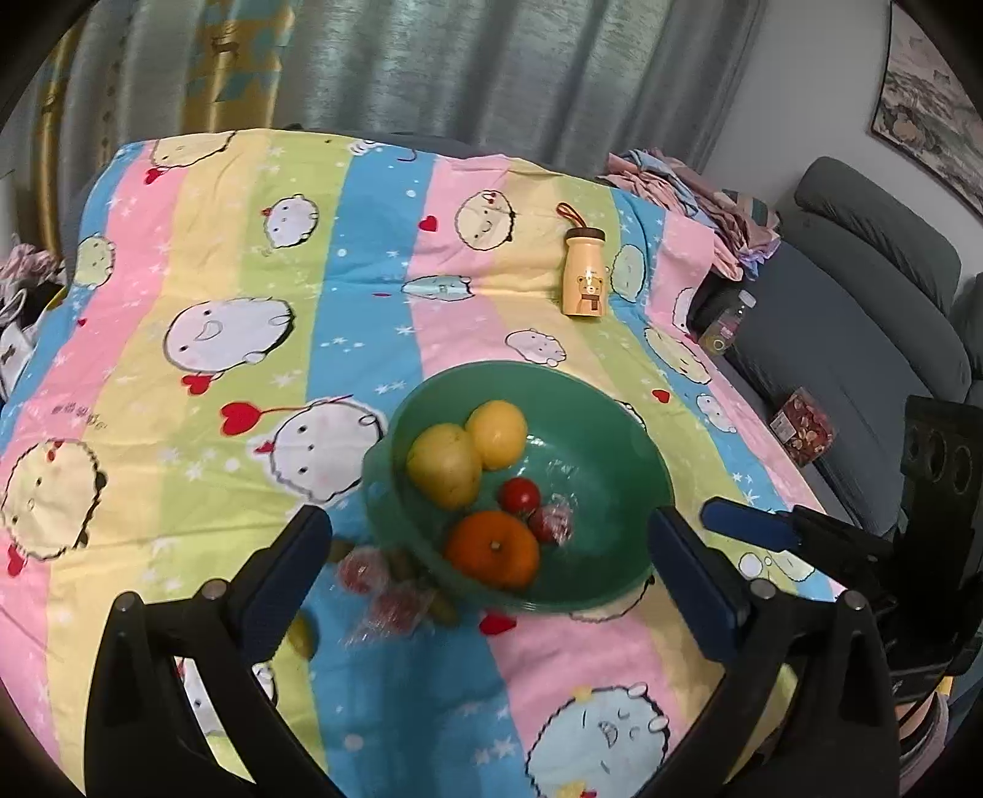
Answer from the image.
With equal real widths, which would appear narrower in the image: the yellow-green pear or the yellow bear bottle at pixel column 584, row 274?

the yellow bear bottle

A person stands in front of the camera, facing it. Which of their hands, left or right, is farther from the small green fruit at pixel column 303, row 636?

left

